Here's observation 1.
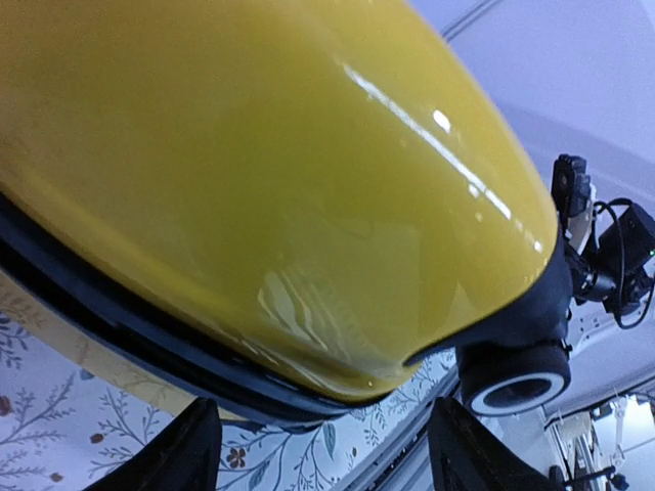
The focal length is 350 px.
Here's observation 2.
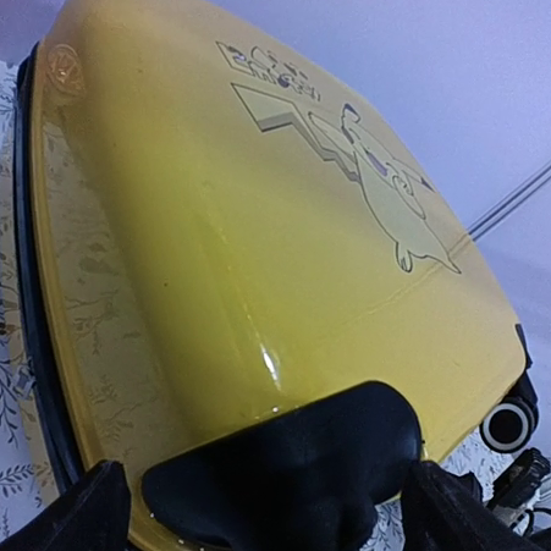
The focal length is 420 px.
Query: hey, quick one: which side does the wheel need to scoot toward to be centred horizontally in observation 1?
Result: left
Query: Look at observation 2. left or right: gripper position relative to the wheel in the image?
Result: left
